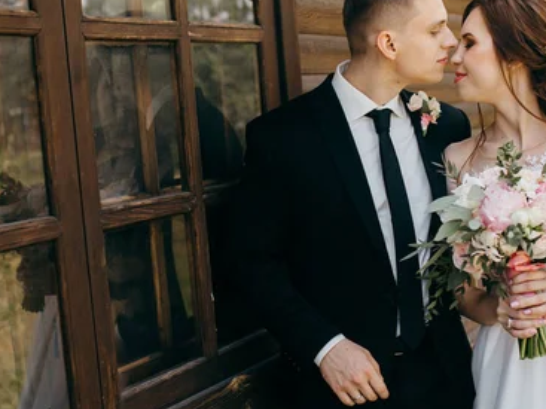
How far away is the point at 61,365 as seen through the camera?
2.02 m

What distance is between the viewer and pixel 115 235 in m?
2.18

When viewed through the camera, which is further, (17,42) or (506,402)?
(506,402)

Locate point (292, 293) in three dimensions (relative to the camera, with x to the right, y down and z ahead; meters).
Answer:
(0.05, 0.25, 2.26)

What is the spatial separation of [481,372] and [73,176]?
1.33 m

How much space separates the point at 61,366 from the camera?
2022 mm

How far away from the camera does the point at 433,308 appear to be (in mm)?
2378

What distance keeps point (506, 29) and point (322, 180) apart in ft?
2.39

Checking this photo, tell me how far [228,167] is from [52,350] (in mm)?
872

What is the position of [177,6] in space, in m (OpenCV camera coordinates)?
(-0.28, -0.58, 2.34)

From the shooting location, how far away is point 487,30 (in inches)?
96.5

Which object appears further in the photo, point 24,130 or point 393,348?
point 393,348

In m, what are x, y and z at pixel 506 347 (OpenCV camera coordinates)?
(0.69, 0.42, 2.40)

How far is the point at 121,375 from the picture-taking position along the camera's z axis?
2198mm

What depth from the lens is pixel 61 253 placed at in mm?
1987

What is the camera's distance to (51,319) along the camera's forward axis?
1997 mm

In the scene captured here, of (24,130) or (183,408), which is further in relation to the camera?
(183,408)

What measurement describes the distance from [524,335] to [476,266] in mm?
257

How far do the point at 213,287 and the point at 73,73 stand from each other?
82 cm

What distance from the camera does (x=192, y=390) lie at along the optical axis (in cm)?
240

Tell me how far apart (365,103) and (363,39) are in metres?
0.22
